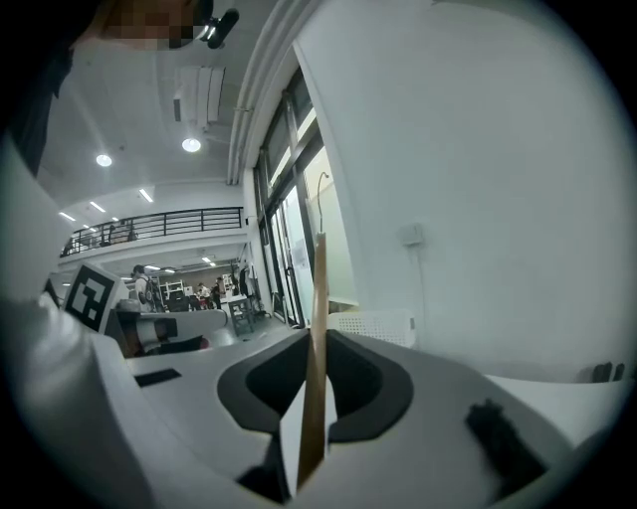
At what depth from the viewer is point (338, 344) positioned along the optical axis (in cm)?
9.2

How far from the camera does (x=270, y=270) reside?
149.75 inches

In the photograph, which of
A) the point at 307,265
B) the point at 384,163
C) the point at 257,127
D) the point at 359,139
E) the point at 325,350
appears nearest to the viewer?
the point at 325,350

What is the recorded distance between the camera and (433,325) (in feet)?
1.681

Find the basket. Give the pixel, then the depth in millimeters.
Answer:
(376, 325), 599 millimeters

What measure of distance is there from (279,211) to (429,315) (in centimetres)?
269.2

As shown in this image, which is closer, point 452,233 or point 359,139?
point 452,233

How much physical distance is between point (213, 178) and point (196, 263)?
10.323ft

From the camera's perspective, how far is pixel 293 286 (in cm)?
248.2

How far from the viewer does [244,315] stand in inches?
121.55

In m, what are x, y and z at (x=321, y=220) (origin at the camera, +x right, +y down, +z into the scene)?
(0.015, -0.426, 1.699)

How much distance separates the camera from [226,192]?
471.1 cm

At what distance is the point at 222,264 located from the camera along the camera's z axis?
4.927 m

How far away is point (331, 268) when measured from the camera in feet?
5.545

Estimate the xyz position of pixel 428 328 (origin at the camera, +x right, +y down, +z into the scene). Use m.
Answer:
(0.466, 0.310, 0.531)

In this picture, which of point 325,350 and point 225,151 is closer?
point 325,350

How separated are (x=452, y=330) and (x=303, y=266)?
74.48 inches

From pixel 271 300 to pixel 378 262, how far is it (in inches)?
149.25
